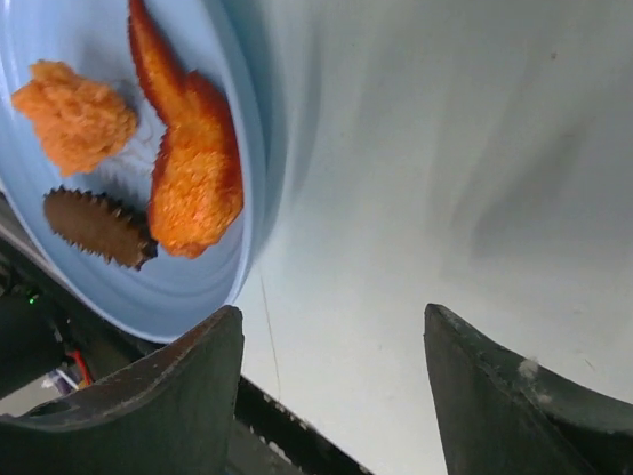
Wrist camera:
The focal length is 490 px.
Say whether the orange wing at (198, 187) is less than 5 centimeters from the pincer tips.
No.
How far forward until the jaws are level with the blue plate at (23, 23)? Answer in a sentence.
Along the tool axis, the blue plate at (23, 23) sits beyond the tool tip by 0.148 meters.
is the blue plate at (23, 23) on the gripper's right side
No.
